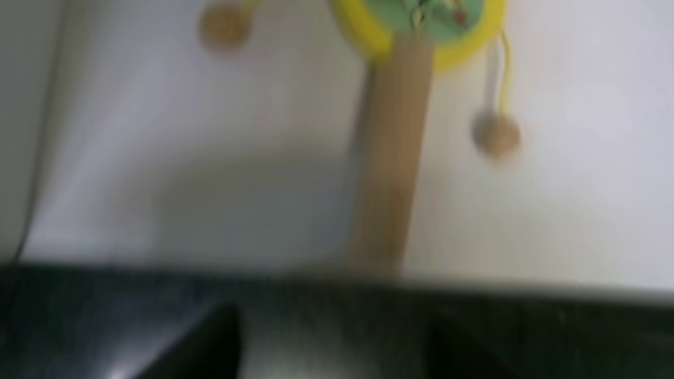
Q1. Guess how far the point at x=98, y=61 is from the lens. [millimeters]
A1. Roughly 105 millimeters.

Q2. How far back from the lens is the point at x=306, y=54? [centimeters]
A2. Roughly 12.1 centimeters.

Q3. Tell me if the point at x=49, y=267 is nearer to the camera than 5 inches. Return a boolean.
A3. true

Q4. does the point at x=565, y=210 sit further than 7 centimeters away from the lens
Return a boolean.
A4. true

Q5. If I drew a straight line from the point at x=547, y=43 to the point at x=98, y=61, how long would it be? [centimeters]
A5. approx 14.1 centimeters

